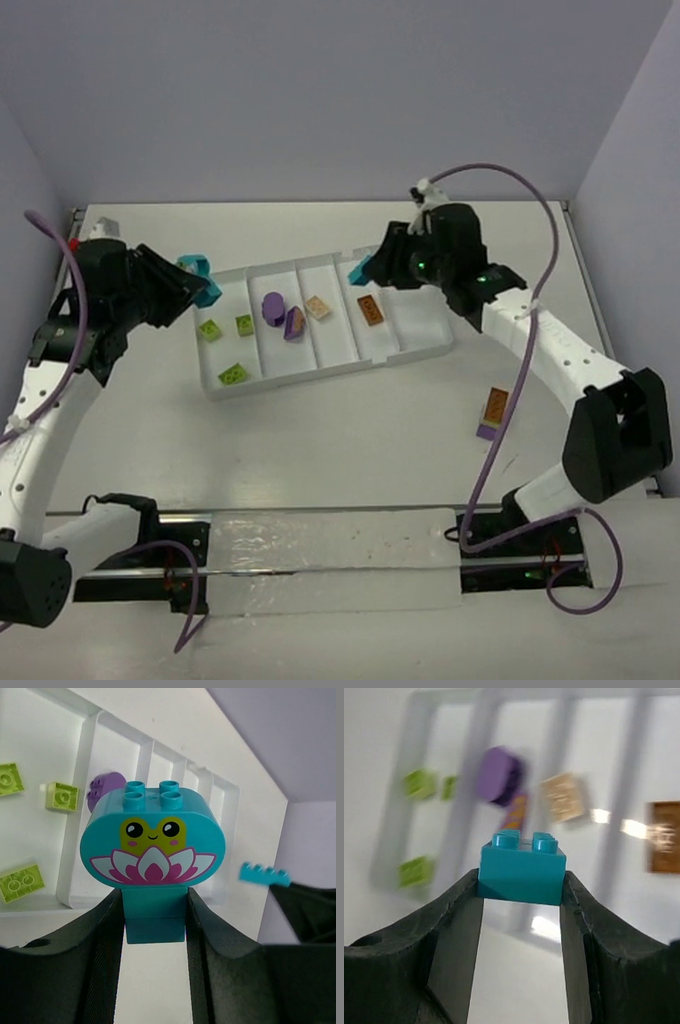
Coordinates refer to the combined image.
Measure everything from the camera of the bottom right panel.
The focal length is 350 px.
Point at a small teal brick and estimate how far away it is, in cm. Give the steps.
Pixel: (522, 871)
Edge pixels: (480, 861), (565, 871)
Apparent size = sqrt((565 - 480)**2 + (871 - 861)**2) = 86 px
Physical size ~ 3.3 cm
Depth = focal length * physical size / apparent size = 350 * 3.3 / 86 = 13.4 cm
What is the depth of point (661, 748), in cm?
32.4
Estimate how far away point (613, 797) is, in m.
0.341
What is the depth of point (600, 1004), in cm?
6.0
